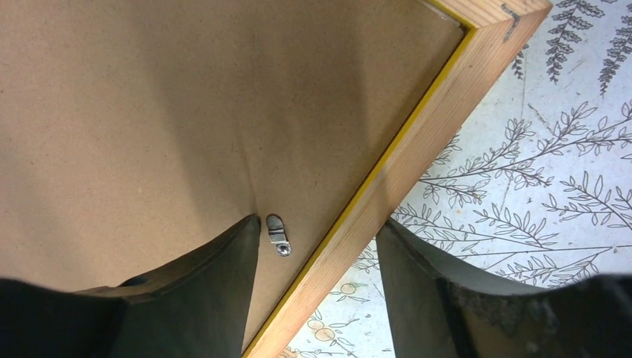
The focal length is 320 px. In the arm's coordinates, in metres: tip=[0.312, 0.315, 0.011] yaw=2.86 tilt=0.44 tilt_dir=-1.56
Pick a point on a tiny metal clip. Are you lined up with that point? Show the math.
Tiny metal clip: at (273, 220)
Going straight down, the gripper lands at: (317, 222)
Gap right in the image ≈ -0.021 m
Gap up in the image ≈ 0.000 m
Image right, in the arm's axes = (cos(yaw), sin(yaw)) = (cos(2.86), sin(2.86)) = (-0.961, 0.278)
Image up, in the arm's axes = (-sin(yaw), cos(yaw)) = (-0.278, -0.961)
Move = gap right × image right + gap up × image up = -0.021 × (-0.961, 0.278) + 0.000 × (-0.278, -0.961) = (0.020, -0.006) m
New position = tip + move = (0.312, 0.315) + (0.020, -0.006) = (0.332, 0.309) m
Length of the move = √(0.020² + (-0.006)²) = 0.021 m
Lined up (within 0.02 m)? 0.021 ≥ 0.02, so no
